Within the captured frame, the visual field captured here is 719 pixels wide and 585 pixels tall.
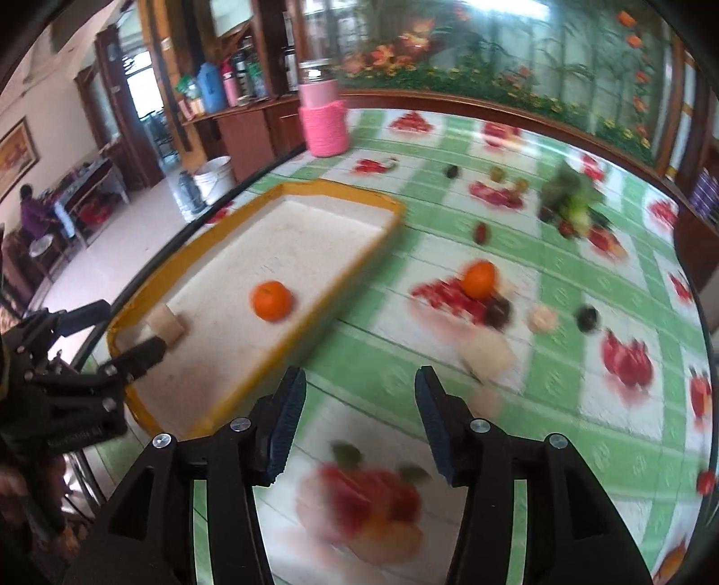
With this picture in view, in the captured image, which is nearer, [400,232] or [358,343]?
[358,343]

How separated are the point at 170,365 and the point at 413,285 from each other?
0.787ft

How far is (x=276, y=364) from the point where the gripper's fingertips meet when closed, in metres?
0.065

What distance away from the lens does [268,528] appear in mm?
130

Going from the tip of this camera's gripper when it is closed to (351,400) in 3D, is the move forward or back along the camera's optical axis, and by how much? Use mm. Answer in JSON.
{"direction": "forward", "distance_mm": 58}

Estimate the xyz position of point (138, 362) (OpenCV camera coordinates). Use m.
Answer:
(-0.124, 0.035, 0.118)

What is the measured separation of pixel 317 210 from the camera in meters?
0.333

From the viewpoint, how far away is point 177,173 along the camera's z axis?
9.048 feet

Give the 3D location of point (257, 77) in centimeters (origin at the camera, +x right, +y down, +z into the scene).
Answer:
(-58.7, -130.8, 115.2)

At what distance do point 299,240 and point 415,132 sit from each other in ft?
1.232

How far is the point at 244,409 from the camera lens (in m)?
0.160

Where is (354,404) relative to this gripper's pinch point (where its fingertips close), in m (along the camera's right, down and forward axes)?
(-0.003, 0.037, 0.056)

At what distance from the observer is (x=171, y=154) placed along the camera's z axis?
3.218 metres

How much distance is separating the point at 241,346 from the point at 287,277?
0.083 meters

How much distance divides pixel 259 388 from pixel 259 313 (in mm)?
74

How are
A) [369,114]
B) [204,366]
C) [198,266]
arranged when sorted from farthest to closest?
[369,114], [198,266], [204,366]

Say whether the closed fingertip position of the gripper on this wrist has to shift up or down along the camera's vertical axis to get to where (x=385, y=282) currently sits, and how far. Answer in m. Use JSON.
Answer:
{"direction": "up", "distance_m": 0.053}

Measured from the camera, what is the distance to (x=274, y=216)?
33.6 cm

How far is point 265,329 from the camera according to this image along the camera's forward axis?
0.230 m

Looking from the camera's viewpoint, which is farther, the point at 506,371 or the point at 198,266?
the point at 198,266

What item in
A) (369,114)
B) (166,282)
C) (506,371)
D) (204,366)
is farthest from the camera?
(369,114)

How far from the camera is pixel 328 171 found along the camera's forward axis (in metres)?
0.411

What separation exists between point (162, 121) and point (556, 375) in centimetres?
491.8

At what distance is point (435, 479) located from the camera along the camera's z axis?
0.146 metres

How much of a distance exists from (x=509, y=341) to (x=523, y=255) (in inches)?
4.58

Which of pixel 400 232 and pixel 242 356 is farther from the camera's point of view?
pixel 400 232

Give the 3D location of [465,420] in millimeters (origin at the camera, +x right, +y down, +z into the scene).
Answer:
(35, 39, 79)
